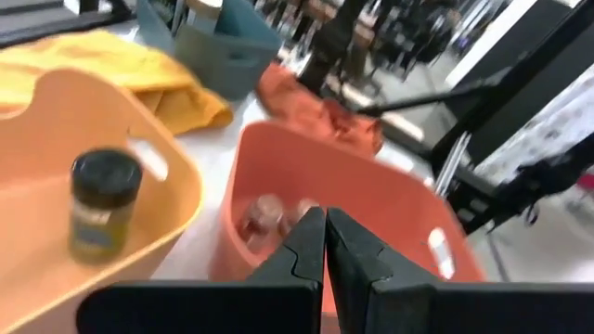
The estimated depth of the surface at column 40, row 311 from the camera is 6 inches.
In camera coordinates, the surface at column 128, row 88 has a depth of 15 inches.
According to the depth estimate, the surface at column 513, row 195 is 31 inches from the camera.
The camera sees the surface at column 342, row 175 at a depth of 15 inches.
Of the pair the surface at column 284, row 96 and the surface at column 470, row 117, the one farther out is the surface at column 470, row 117.
